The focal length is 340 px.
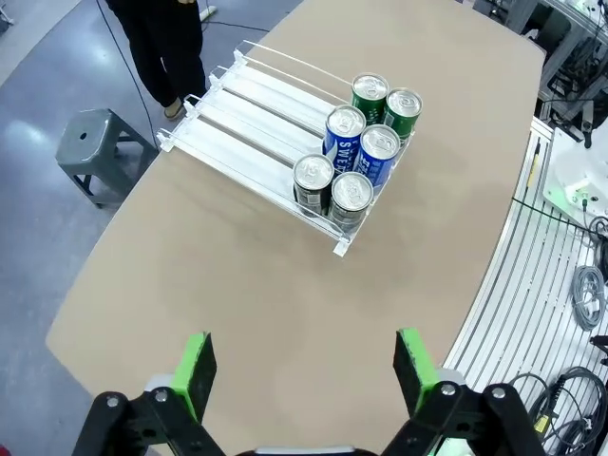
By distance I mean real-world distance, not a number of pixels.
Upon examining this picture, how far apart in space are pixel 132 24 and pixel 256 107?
0.844 meters

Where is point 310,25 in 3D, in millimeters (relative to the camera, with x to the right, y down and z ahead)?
(9, -454, 666)

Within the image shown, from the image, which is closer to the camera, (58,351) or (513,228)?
(58,351)

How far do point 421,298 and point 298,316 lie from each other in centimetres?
19.1

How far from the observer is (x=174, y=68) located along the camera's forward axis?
1.127 meters

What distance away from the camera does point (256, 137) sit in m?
0.578

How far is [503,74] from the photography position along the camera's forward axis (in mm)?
635

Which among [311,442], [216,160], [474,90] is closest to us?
[311,442]

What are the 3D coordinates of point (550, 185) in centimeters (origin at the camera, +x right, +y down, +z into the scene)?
(60.6, -11.0, 69.2)

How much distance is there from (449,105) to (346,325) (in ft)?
1.509

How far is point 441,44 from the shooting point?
0.655 metres

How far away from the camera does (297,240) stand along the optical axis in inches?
20.87

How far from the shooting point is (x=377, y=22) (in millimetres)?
671

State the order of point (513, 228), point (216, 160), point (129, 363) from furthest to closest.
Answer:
point (513, 228) > point (216, 160) > point (129, 363)

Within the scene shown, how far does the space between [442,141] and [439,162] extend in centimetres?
4.8

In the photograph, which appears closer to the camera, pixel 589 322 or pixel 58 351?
pixel 58 351

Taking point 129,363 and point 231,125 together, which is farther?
point 231,125

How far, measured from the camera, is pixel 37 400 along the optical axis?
1.169 m

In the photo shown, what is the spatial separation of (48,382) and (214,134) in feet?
5.108

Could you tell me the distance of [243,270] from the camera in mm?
517

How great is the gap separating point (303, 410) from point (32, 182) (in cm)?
201.1

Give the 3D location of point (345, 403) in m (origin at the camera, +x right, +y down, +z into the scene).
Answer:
(0.058, 0.256, 0.459)

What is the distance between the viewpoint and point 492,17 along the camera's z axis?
1938 millimetres
